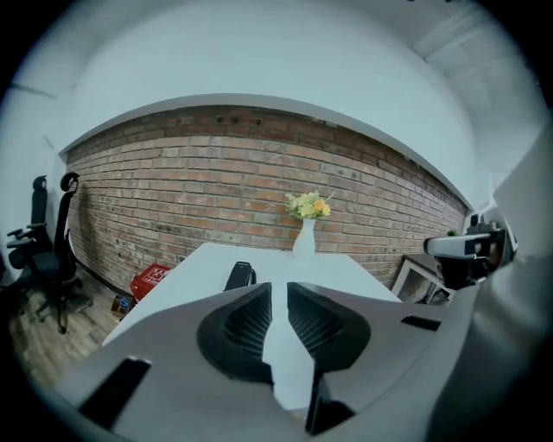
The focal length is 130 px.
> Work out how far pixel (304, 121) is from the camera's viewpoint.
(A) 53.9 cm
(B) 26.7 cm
A
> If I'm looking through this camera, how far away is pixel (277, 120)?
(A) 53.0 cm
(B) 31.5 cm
A
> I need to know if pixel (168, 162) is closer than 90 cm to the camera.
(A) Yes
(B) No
A
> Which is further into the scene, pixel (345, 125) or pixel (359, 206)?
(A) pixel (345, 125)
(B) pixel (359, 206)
B
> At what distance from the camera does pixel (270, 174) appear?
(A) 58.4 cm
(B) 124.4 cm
A
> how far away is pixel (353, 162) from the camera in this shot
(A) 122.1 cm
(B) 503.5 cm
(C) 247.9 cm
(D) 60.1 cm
D
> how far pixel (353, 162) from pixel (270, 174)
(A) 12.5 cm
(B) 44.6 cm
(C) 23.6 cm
B
